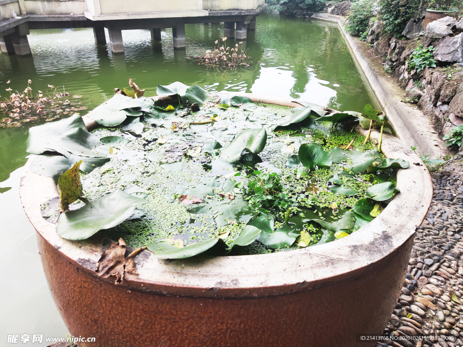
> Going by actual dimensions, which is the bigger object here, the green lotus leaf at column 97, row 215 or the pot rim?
the pot rim
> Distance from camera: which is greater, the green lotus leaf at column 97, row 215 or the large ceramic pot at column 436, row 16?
the large ceramic pot
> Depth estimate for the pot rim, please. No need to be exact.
roughly 1.1 m
